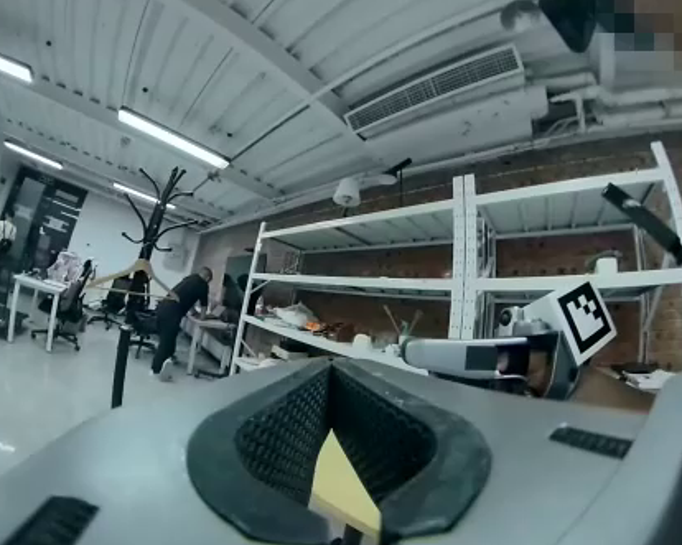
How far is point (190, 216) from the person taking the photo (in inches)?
197.89

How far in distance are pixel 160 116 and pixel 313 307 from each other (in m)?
2.764

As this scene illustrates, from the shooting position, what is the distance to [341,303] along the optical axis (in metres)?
2.406

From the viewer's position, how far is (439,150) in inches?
70.04

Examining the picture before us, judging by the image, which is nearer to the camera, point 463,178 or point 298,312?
point 463,178

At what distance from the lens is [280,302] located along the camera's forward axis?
9.844 ft

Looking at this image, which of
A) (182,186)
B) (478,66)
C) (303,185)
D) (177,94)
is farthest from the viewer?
(182,186)

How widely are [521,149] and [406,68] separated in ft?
3.332

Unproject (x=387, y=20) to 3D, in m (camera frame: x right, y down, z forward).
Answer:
(0.319, -1.504, 1.051)

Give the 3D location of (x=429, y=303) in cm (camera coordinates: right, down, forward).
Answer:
(66.6, 24.4, 185.3)

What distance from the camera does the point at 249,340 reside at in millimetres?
3320

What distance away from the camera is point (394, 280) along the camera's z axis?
1408 mm

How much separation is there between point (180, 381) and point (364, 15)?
3.898m

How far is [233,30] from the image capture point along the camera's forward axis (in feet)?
3.280

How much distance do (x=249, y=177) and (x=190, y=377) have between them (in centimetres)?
290.8

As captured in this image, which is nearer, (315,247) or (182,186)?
(315,247)

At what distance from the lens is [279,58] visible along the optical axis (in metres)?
1.274

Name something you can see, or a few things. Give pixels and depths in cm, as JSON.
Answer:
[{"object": "rack", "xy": [121, 364], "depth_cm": 82.2}]
